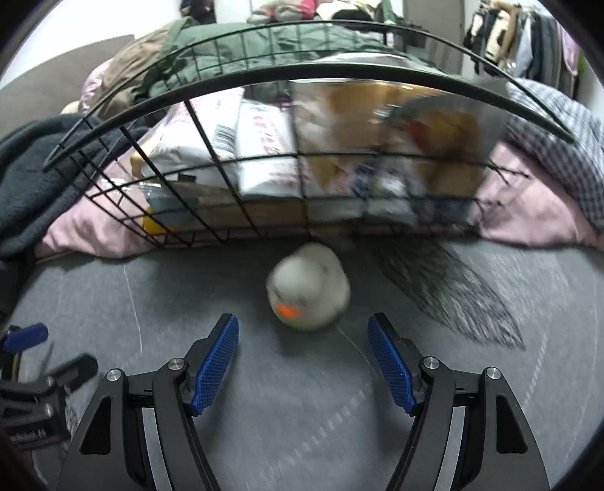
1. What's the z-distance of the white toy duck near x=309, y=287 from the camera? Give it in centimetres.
Around 10.7 centimetres.
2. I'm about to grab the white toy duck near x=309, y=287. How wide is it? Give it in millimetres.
Close to 43 millimetres.
